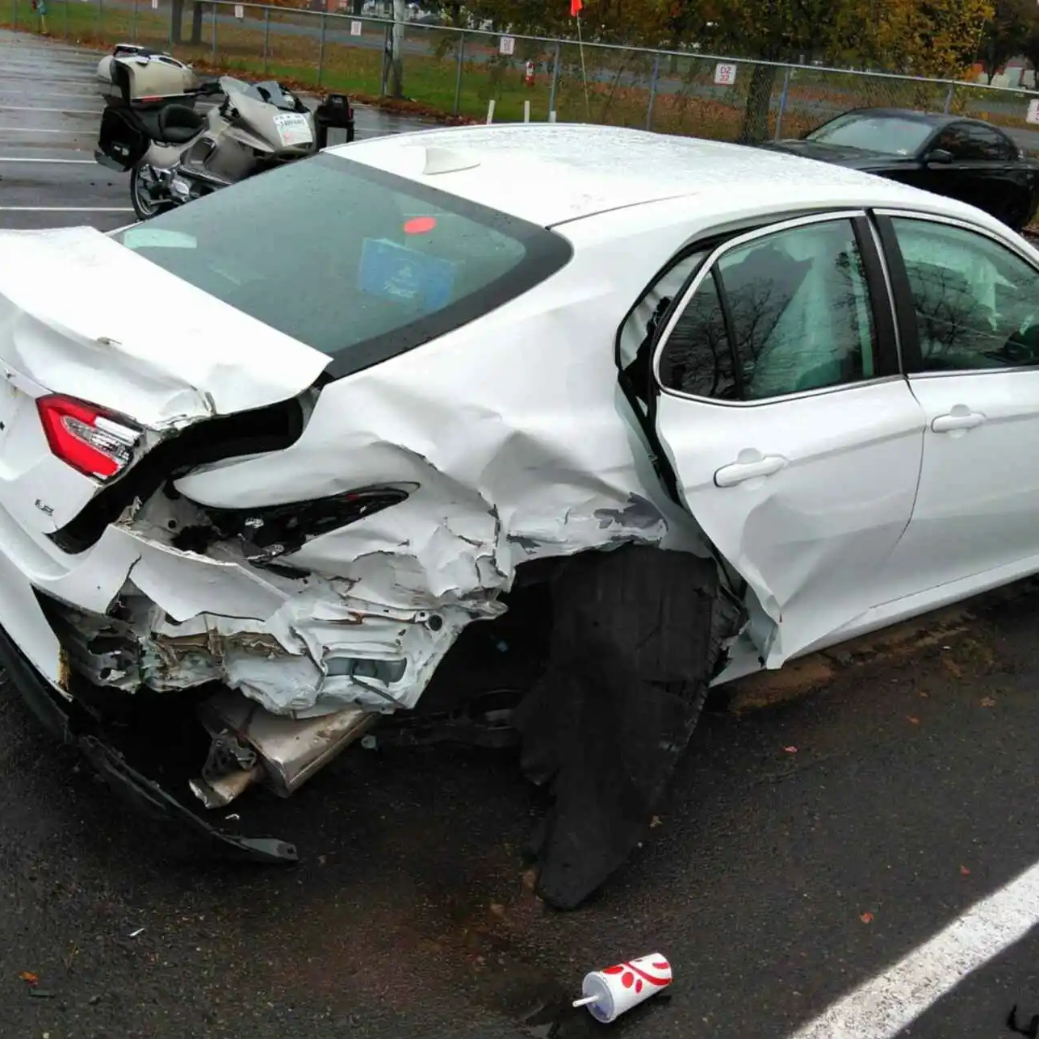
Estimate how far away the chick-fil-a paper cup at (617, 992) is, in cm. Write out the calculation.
Opposite edges: (576, 1008), (662, 954)
Physical span ~ 23.7 cm
Span in pixels = sqrt((662 - 576)**2 + (1008 - 954)**2) = 102 px
Focal length ~ 1180 px
Distance from the camera = focal length * physical span / span in pixels = 1180 * 23.7 / 102 = 274.2 cm
